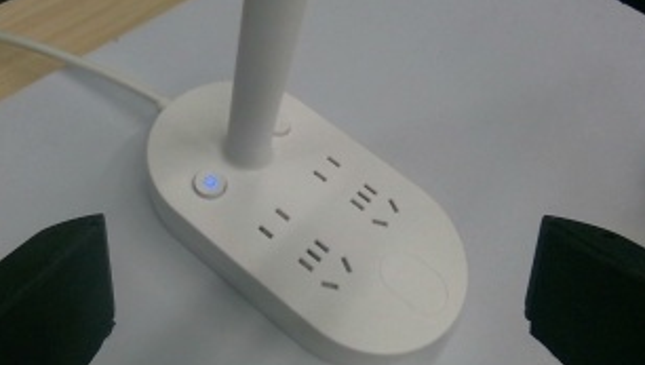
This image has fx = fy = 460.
- straight-line distance the small round button @ x=209, y=182 to the pole @ x=262, y=77 (mm): 63
- camera depth of the small round button @ x=209, y=182 (mm): 216
- the spot at pixel x=232, y=321 camera distance (mm): 216
- the spot at pixel x=62, y=140 or the pole @ x=262, y=77 in front: pole @ x=262, y=77
